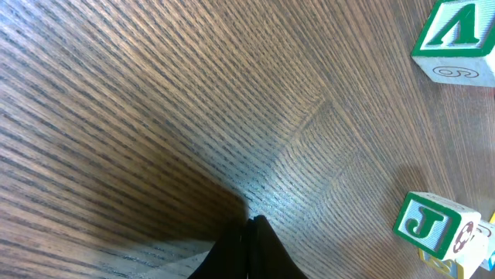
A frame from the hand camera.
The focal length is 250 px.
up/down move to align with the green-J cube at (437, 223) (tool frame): 3.4 centimeters down
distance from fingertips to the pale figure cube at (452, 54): 11.4 centimeters
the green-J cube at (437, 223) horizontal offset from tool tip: 10.9 centimeters right
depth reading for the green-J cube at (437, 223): 14.3 centimeters
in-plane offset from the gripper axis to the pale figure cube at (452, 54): 8.9 centimeters right / 5.8 centimeters up
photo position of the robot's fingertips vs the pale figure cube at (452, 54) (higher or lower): lower
